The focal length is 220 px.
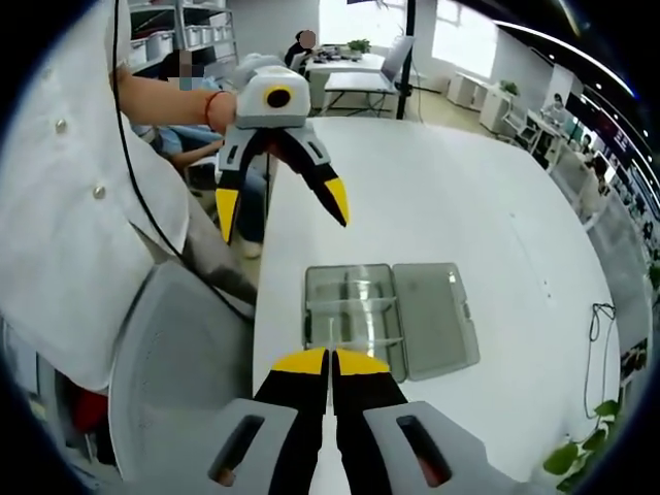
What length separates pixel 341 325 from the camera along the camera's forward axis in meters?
0.292

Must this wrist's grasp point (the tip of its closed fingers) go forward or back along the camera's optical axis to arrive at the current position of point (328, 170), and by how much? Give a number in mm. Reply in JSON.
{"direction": "forward", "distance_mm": 89}

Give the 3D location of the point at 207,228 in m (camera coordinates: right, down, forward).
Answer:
(-0.211, -0.041, 0.332)

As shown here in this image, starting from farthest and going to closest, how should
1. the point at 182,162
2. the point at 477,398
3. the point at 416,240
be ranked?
the point at 182,162 → the point at 416,240 → the point at 477,398

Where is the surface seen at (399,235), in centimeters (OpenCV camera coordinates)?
(12.4, -3.0, 37.8)

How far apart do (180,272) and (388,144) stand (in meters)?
0.592

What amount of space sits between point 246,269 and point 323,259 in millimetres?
951

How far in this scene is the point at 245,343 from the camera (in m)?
0.276

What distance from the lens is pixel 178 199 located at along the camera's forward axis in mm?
232

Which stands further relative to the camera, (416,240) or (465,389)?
(416,240)

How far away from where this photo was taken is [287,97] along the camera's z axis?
0.165 meters

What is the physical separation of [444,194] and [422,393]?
1.364 feet

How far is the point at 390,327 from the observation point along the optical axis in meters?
0.279

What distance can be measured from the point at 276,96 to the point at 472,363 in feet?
1.275

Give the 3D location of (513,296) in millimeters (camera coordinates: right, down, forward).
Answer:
(348, 84, 303)

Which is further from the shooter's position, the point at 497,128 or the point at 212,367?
the point at 497,128

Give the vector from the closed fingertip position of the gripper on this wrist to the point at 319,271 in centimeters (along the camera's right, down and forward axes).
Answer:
(-2.0, -3.6, 16.9)

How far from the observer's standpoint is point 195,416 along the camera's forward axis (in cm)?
16.2

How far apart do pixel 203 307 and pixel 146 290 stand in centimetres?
7.8

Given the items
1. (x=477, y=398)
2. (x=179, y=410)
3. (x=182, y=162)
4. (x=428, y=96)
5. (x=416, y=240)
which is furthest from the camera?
(x=428, y=96)

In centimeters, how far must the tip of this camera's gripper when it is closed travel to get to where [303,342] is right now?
17.1

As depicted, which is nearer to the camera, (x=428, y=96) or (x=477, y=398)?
(x=477, y=398)

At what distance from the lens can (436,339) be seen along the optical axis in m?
0.255

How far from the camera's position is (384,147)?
0.549 m

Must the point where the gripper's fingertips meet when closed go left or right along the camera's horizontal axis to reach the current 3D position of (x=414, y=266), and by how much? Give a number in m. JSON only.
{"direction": "right", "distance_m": 0.118}

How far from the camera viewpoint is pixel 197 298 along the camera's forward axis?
0.725ft

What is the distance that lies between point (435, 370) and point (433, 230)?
259mm
